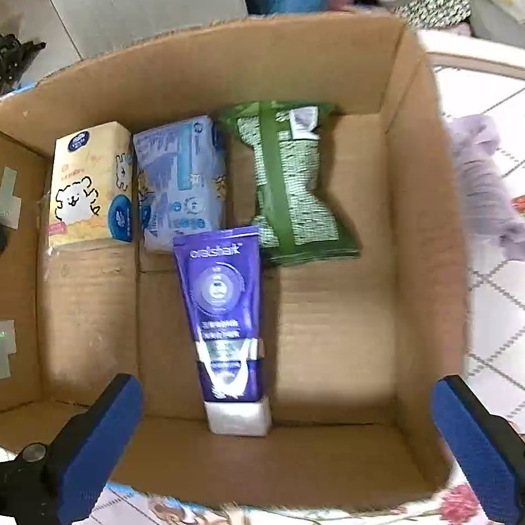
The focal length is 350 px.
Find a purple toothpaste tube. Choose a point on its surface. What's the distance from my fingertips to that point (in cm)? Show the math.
Where the fingertips would meet: at (289, 373), depth ≈ 12.9 cm
Purple toothpaste tube: at (224, 309), depth ≈ 21.9 cm
Ahead = object depth − fingertip depth = 21.9 − 12.9 = 9.0 cm
Right of the fingertips ≈ -4.0 cm
Down from the fingertips ≈ -1.6 cm
Total distance = √(ahead² + right² + down²) = √(9.0² + (-4.0)² + (-1.6)²) = 10.0 cm
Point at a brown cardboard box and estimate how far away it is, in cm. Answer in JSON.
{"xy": [426, 210], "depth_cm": 17.1}
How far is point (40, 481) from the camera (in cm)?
5.3
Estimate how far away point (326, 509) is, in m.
0.13
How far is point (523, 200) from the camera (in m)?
0.23
